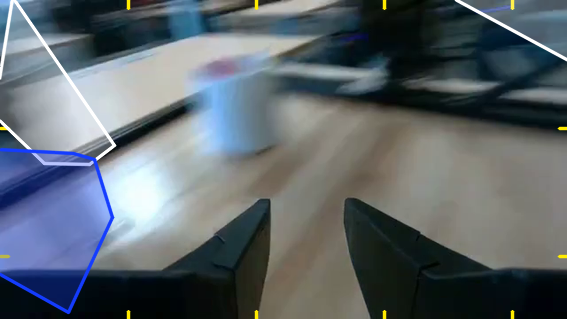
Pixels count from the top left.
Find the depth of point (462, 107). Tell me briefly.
Along the camera's viewing axis, point (462, 107) is 47.5 cm out.

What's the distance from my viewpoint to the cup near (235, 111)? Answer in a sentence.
From the viewpoint of this photo, the cup near (235, 111) is 38.9 cm away.

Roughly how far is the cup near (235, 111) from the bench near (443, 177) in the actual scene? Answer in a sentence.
The actual distance between the cup near (235, 111) and the bench near (443, 177) is close to 28.3 cm.

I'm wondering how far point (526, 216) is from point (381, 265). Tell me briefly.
distance from point (381, 265) to point (526, 216) is roughly 31.9 cm

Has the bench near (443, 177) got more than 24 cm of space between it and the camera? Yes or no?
Yes

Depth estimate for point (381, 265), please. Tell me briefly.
The distance from the camera to point (381, 265) is 7.6 cm.

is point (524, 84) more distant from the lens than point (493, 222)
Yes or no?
Yes

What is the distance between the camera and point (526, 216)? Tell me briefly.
Along the camera's viewing axis, point (526, 216) is 29.8 cm out.

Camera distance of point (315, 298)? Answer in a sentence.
The estimated depth of point (315, 298) from the camera is 24.4 cm.

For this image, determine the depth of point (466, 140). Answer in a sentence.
By my estimate, point (466, 140) is 42.4 cm from the camera.

